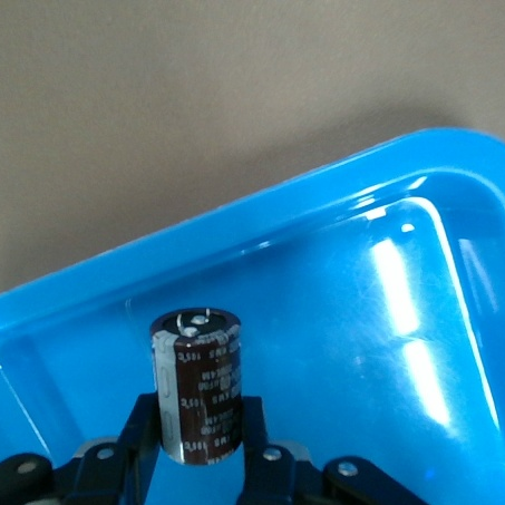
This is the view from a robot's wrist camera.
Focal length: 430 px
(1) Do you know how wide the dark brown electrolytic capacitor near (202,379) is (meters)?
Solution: approximately 0.027 m
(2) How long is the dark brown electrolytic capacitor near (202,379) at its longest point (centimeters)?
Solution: approximately 5.0 cm
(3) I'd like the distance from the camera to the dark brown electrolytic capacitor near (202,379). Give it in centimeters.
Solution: approximately 12.9 cm
